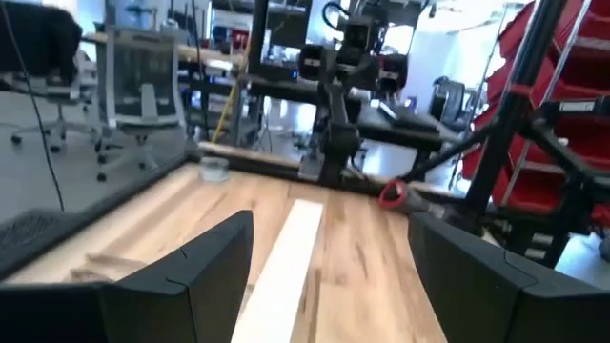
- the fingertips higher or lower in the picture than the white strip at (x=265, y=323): higher
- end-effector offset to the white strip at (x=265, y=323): 2.1 inches left, 7.4 inches down and 5.5 inches forward
